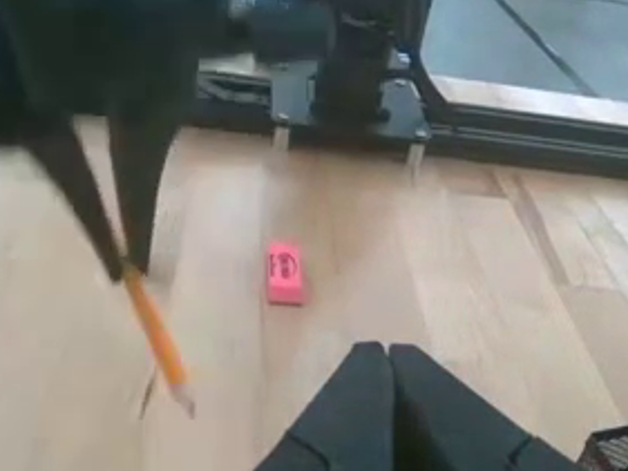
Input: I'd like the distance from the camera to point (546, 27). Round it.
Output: Maybe 395 centimeters.
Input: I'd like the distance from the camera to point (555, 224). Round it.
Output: Maybe 53 centimeters.
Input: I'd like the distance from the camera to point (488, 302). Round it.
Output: Maybe 44 centimeters.
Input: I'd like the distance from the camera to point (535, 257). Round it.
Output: Maybe 49 centimeters.
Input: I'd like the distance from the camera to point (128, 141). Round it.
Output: Maybe 28 centimeters.
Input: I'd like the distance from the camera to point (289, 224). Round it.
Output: Maybe 48 centimeters.
